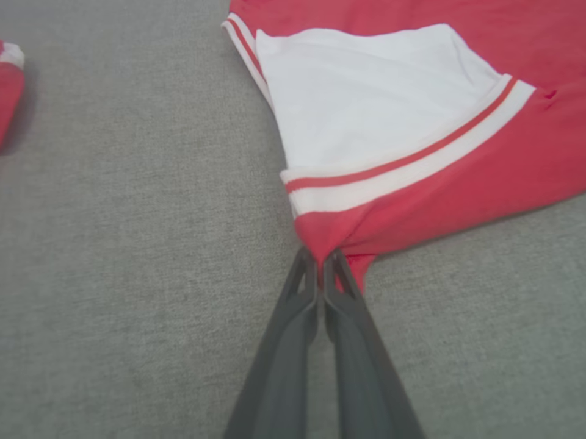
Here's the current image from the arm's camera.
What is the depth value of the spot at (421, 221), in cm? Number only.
12.4
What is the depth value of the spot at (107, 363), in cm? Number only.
11.1
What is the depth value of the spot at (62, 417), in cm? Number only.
10.4
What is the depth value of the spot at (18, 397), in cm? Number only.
10.6
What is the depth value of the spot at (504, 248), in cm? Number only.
12.7
